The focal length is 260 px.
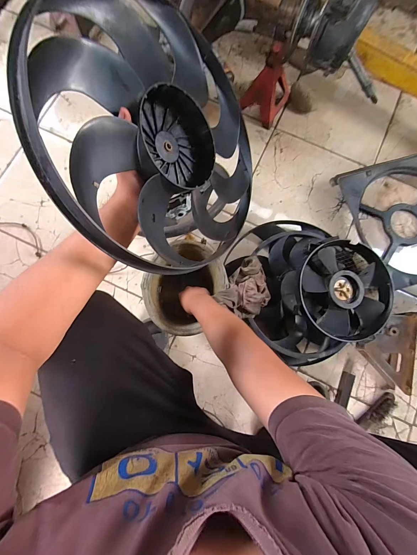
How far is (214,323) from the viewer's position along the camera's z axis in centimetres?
54.5

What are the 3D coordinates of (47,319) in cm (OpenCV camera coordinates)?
(-20.2, 5.3, 32.1)

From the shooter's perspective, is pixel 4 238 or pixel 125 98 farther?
pixel 4 238

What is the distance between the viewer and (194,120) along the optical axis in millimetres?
410

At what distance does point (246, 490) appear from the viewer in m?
0.223

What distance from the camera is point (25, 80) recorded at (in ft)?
0.809

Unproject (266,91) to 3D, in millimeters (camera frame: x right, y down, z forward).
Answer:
(198, -631, 867)

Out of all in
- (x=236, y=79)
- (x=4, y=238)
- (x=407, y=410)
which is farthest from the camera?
(x=236, y=79)

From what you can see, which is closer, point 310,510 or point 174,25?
point 310,510

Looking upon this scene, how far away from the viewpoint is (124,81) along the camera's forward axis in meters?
0.309

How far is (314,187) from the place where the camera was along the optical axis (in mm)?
934

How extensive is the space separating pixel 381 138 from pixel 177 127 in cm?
96.2

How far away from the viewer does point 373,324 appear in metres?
0.765

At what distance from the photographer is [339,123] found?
953 mm

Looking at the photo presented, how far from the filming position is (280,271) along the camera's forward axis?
0.817 metres

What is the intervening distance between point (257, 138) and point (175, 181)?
70.7 cm

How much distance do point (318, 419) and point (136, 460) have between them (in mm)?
220

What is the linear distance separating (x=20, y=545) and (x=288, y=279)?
0.740m

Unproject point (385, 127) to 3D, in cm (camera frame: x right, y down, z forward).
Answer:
(67.7, -57.4, 97.7)

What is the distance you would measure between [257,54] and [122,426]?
1314 mm

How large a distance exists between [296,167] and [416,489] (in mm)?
940

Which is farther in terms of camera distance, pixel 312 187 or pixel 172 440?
pixel 312 187

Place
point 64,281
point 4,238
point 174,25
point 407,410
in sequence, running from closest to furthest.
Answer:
point 64,281 → point 174,25 → point 407,410 → point 4,238
